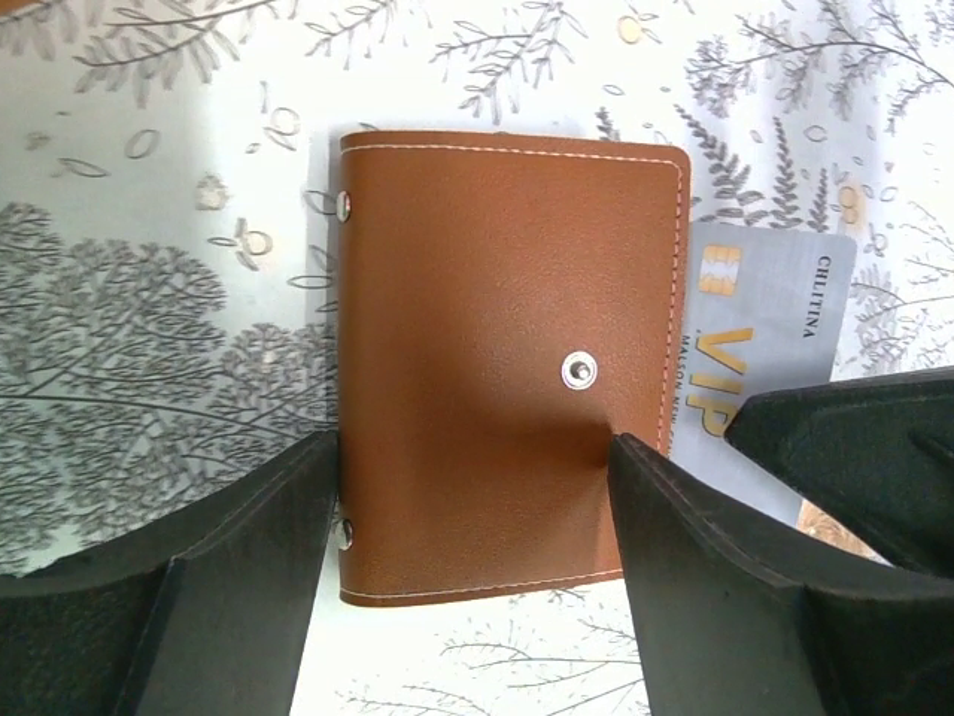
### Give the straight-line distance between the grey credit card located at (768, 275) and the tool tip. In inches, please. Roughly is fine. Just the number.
3

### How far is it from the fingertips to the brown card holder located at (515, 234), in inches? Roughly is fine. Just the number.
2

